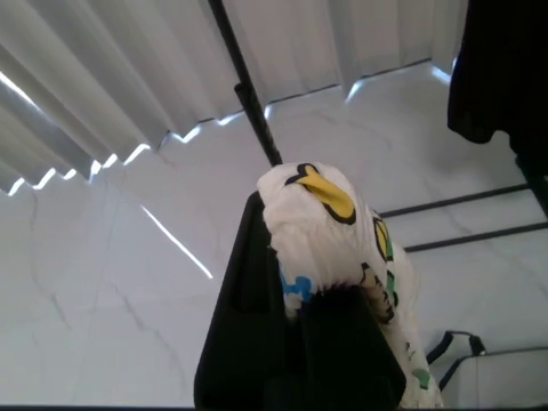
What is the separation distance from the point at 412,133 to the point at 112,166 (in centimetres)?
140.8

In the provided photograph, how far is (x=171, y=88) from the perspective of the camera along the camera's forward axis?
1593 mm

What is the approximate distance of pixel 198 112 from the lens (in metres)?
1.75

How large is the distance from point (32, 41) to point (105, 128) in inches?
18.50

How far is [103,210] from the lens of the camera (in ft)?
5.51

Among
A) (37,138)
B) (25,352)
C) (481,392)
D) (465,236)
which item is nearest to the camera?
(481,392)

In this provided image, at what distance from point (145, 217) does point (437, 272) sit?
115.7cm

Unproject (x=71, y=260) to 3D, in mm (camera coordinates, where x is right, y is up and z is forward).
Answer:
(-903, -247, 1570)

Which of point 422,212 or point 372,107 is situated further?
point 372,107

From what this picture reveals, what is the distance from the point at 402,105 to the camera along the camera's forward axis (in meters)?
1.55

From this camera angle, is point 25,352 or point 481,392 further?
point 25,352

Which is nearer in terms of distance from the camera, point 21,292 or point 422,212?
point 422,212

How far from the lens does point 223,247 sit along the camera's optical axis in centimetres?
141.1

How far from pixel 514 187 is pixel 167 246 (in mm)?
1247

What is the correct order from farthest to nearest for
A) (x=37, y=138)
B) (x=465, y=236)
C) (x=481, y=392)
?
1. (x=37, y=138)
2. (x=465, y=236)
3. (x=481, y=392)

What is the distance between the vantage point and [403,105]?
1.54 metres

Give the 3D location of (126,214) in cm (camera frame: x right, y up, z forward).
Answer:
(-67.4, -4.0, 163.3)

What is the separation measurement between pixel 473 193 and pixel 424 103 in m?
0.45

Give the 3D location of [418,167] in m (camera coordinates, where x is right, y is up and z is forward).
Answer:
(0.521, 0.138, 1.383)

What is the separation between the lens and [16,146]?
1.72 metres

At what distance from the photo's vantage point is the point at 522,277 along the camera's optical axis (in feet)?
3.62

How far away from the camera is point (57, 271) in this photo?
1.56m

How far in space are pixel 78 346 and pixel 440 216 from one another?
4.540 ft
